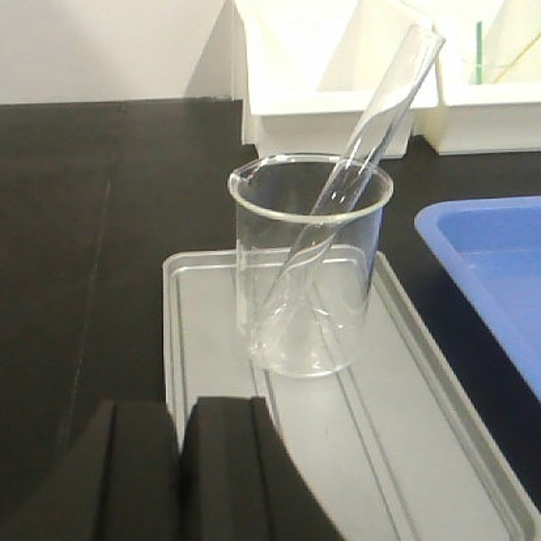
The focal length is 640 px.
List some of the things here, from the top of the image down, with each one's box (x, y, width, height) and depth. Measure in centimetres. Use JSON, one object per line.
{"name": "white plastic bin", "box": [235, 0, 203, 157], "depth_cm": 72.2}
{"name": "clear plastic cup", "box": [229, 154, 164, 224], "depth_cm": 32.1}

